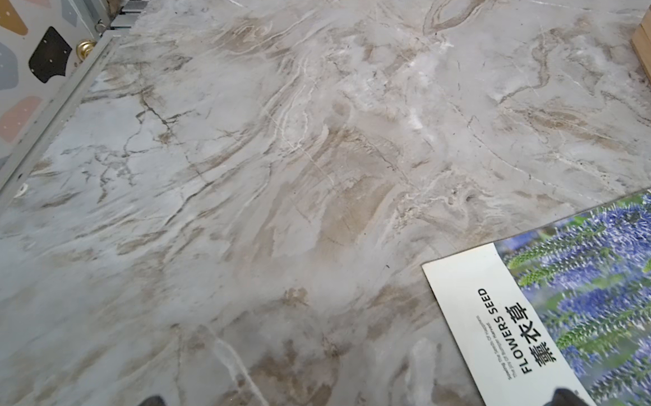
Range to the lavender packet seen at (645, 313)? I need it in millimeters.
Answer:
The camera is 171 mm from the lavender packet seen at (645, 313).
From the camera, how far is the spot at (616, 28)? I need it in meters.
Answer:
Maybe 0.32 m.
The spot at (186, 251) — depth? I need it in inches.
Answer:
Close to 9 in.
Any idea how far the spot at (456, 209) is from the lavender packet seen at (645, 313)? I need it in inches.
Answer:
Around 4 in.
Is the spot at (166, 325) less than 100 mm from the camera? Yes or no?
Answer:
no
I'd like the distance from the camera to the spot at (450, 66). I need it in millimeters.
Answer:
Depth: 306 mm.
